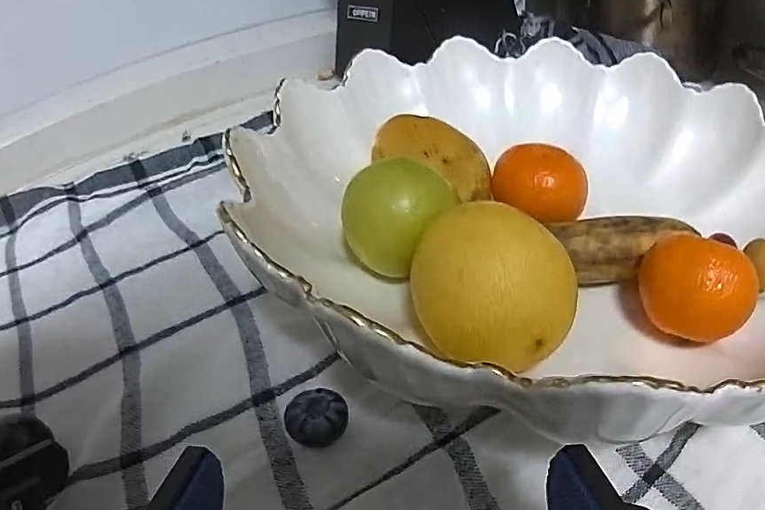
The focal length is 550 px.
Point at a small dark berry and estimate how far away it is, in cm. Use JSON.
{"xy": [314, 418], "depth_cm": 17.7}
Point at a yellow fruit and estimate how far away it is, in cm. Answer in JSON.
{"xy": [491, 279], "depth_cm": 15.9}
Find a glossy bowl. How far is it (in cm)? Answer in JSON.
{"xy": [657, 144], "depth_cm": 28.3}
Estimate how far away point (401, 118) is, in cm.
26.8
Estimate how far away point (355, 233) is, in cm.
21.5
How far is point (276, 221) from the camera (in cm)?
20.4
